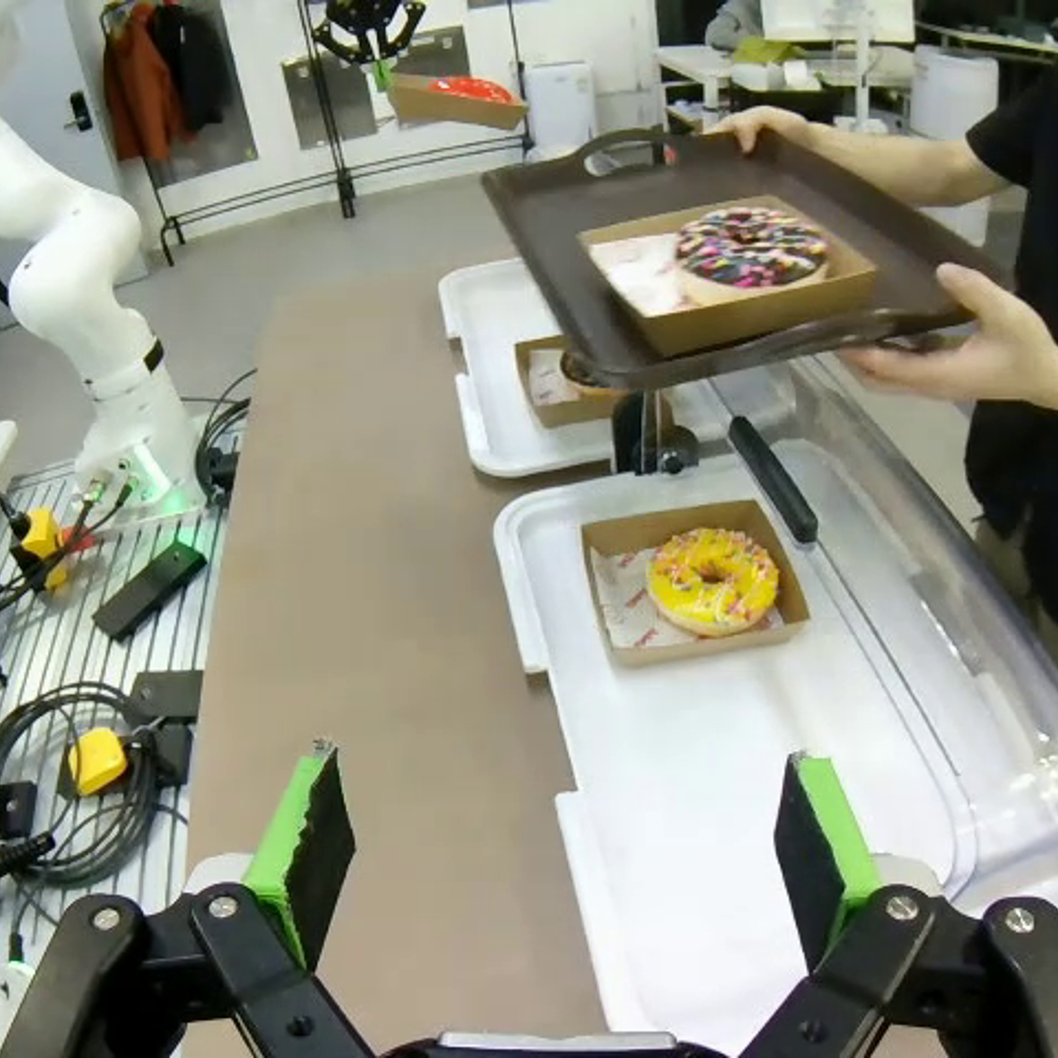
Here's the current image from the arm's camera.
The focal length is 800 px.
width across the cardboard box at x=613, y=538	149 millimetres.
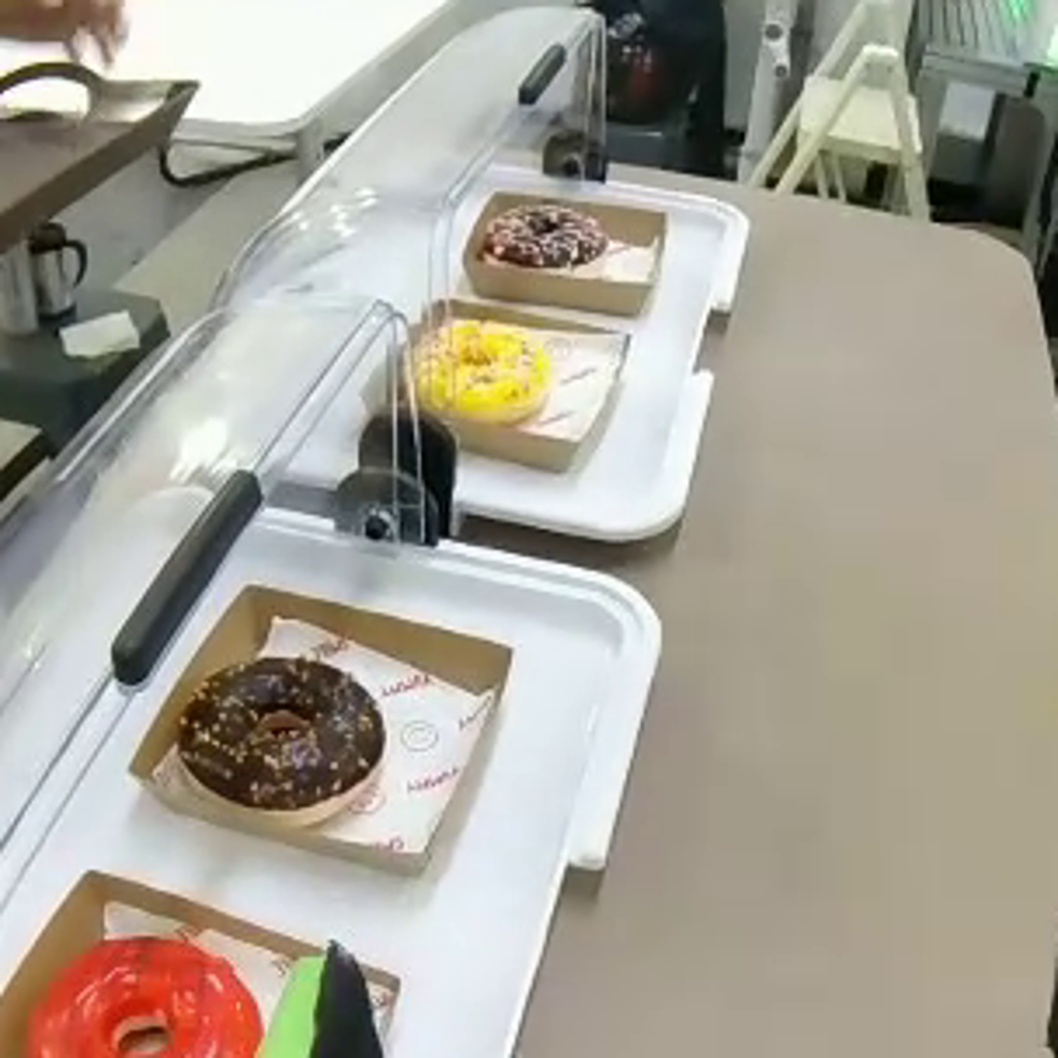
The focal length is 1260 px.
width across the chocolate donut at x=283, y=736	90 millimetres.
